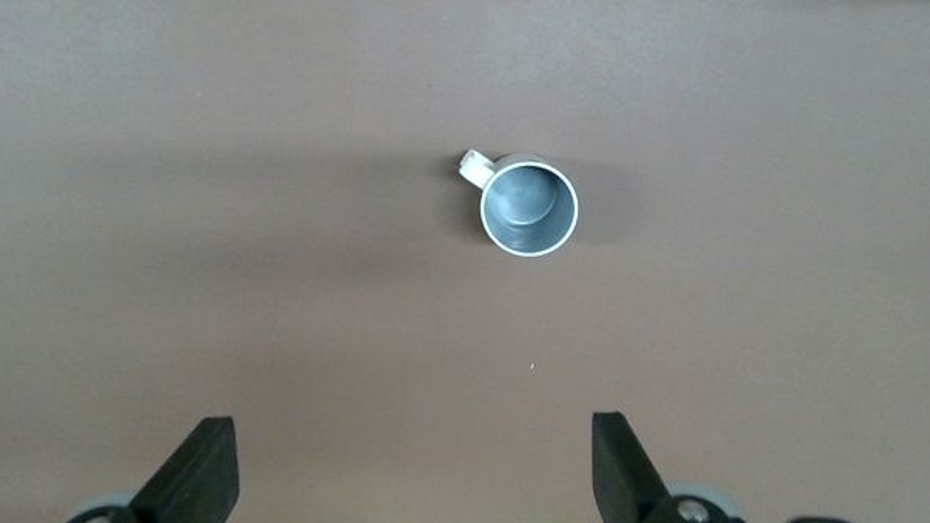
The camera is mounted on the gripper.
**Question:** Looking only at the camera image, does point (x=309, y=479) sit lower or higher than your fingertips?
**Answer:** Lower.

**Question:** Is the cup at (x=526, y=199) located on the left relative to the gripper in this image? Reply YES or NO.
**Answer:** NO.

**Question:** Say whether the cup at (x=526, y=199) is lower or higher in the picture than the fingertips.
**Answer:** Higher.

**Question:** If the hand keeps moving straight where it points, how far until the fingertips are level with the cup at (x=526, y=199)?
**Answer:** 0.436m.

